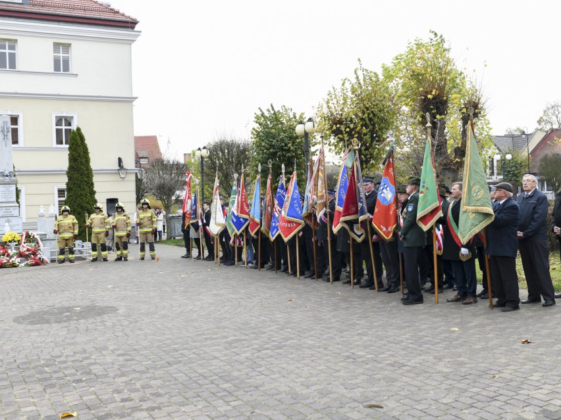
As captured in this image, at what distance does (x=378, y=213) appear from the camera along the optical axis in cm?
1023

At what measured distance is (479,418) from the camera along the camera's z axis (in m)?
4.29

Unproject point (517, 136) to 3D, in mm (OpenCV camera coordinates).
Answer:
(29494, -9188, 70334)

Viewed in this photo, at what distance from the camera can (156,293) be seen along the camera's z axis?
36.8 feet

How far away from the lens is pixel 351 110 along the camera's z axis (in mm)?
19210

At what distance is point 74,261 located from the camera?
19134mm

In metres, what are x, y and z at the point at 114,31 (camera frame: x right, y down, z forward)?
(-8.49, -9.18, 29.01)

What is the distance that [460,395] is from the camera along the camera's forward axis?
4.80 metres

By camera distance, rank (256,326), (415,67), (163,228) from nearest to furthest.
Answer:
(256,326)
(415,67)
(163,228)

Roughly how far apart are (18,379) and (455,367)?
4.39m

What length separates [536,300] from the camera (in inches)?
344

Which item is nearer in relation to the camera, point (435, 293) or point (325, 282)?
point (435, 293)

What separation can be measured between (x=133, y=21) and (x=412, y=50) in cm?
1533

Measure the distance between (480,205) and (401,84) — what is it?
12471mm

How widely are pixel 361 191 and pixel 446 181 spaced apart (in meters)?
9.32

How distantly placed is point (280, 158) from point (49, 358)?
15961mm

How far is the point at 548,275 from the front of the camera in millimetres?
8416

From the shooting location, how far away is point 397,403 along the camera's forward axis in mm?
4669

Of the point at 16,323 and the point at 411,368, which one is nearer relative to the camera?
the point at 411,368

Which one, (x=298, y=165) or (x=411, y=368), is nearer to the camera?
(x=411, y=368)

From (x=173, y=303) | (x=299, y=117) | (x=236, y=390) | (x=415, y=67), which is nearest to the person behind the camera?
(x=236, y=390)

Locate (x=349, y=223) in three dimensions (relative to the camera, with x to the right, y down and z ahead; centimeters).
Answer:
(137, 27, 1122)

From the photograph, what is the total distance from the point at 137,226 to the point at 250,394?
596 inches
